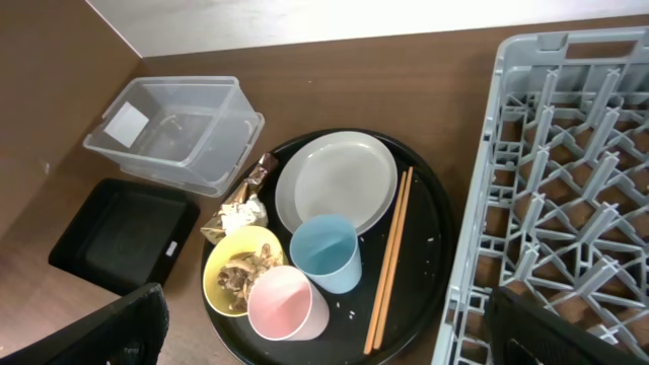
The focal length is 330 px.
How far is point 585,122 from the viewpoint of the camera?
399 millimetres

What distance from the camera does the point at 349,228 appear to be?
1.241ft

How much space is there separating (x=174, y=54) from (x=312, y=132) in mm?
632

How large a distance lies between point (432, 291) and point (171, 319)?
0.375 meters

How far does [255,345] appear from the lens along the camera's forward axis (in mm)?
419

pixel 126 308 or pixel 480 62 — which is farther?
pixel 480 62

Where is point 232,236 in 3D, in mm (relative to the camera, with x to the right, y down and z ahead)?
(-126, 78, 465)

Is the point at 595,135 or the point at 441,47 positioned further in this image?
the point at 441,47

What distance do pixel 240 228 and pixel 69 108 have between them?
734mm

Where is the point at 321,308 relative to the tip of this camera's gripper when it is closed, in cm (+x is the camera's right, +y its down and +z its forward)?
(0.1, 11.0, 28.0)

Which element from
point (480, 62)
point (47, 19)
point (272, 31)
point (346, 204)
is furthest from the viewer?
point (47, 19)

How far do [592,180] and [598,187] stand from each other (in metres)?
0.010

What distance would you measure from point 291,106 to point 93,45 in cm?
66.7

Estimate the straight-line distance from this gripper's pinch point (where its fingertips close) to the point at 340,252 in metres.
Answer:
0.312

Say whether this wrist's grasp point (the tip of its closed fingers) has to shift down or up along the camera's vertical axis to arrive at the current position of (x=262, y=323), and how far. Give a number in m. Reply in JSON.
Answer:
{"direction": "down", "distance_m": 0.122}

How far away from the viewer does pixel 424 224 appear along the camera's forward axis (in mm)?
421

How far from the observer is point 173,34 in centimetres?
86.8

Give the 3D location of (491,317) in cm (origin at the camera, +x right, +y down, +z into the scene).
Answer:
(4.8, 3.9, 9.3)

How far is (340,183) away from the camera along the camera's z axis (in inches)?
19.69

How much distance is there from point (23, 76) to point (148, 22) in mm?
315

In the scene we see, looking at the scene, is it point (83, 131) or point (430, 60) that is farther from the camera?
point (83, 131)

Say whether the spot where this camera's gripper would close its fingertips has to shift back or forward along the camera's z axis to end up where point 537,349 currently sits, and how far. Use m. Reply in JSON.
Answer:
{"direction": "back", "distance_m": 0.022}

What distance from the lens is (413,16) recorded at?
0.597 meters

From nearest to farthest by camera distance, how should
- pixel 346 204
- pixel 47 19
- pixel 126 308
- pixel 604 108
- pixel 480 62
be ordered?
pixel 126 308
pixel 604 108
pixel 346 204
pixel 480 62
pixel 47 19

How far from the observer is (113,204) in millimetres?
678

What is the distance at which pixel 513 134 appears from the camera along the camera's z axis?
1.435 feet

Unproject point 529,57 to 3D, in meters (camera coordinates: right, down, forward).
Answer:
(0.263, -0.157, 0.412)
